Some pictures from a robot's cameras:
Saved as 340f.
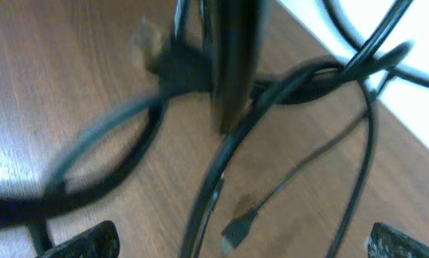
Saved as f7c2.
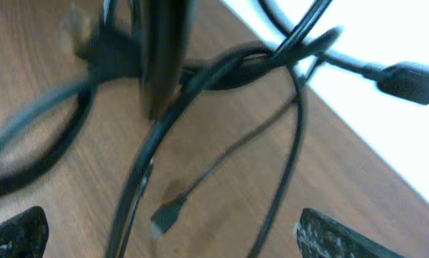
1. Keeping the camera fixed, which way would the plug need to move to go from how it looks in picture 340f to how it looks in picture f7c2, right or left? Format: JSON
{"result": "left"}
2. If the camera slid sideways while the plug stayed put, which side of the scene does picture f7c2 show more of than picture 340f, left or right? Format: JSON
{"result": "right"}
